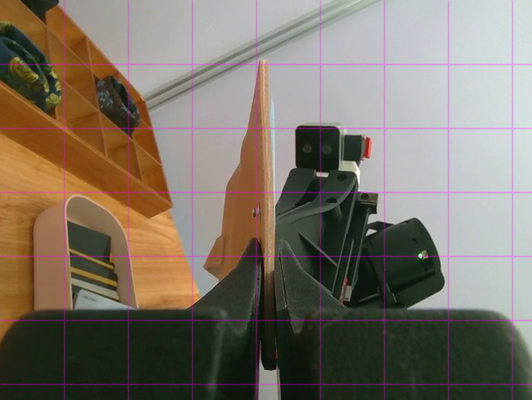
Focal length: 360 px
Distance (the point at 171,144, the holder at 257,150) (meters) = 0.74
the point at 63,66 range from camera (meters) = 0.50
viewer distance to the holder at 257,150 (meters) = 0.13
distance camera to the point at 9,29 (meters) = 0.37
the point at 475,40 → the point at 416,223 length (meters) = 0.63
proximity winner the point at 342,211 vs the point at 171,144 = point at 342,211
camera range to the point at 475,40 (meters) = 0.75
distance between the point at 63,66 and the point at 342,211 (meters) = 0.46
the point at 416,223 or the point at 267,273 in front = point at 267,273
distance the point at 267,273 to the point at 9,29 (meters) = 0.42
